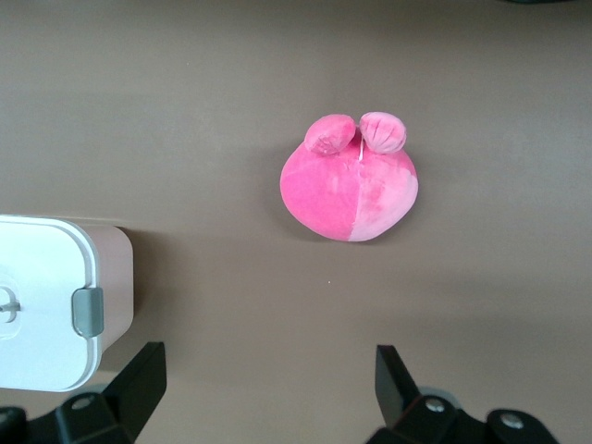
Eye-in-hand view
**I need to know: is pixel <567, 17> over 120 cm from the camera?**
No

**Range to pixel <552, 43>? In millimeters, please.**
521 mm

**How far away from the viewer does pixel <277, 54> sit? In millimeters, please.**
558 mm

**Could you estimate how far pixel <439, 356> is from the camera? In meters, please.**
0.582 m

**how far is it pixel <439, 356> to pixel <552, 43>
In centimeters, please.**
50.6 cm

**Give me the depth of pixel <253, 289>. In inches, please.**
23.6 in

